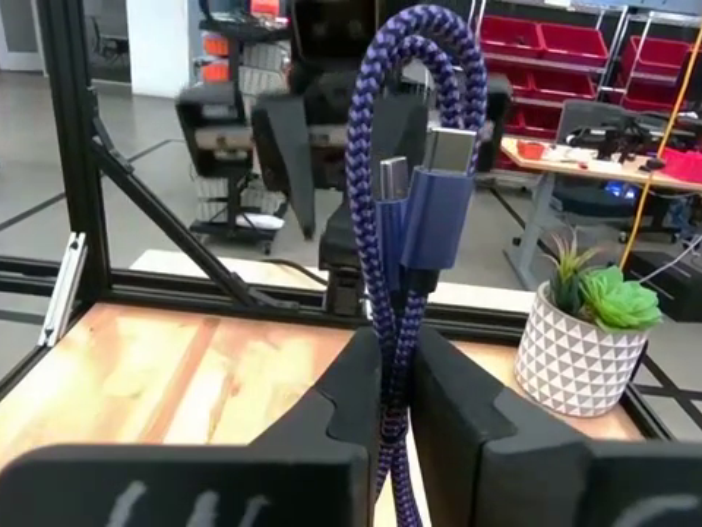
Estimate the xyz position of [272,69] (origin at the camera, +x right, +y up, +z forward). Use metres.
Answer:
(-0.430, 1.059, 2.577)

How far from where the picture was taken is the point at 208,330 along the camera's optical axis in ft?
2.108

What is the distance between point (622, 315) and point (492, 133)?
1.155 ft

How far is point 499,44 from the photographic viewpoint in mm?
3837

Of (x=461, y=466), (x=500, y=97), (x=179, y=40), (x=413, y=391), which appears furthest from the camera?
(x=179, y=40)

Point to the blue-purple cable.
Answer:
(438, 217)

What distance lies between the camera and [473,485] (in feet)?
0.196

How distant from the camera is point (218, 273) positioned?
653mm

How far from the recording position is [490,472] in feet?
0.178

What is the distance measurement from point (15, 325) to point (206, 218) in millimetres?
1185

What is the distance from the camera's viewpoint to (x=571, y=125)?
2677 mm

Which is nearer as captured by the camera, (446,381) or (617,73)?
(446,381)

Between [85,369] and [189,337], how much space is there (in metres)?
0.129

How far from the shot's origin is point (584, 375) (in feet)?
1.789

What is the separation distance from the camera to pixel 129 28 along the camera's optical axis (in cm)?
459.5

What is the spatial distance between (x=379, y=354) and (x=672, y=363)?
274.4 cm

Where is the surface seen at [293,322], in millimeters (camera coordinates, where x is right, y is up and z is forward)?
(-84, -86, 681)

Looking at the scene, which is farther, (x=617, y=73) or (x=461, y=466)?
(x=617, y=73)
